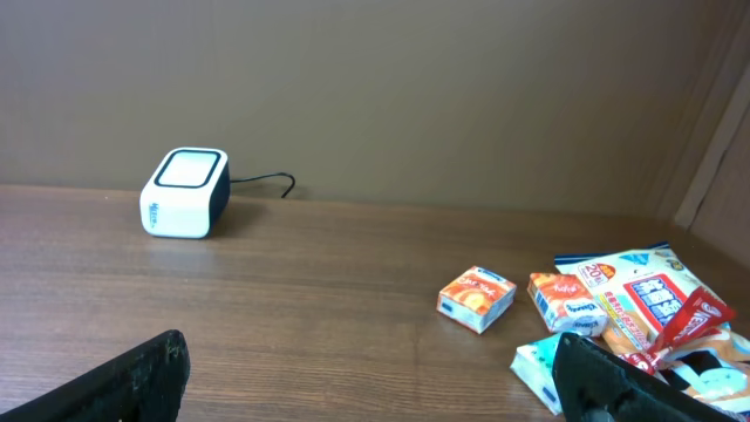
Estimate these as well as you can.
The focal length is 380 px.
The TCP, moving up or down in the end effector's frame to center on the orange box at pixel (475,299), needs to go 16.4 centimeters down.
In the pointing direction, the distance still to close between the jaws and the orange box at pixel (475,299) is 23.2 centimeters.
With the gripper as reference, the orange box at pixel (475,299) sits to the right.
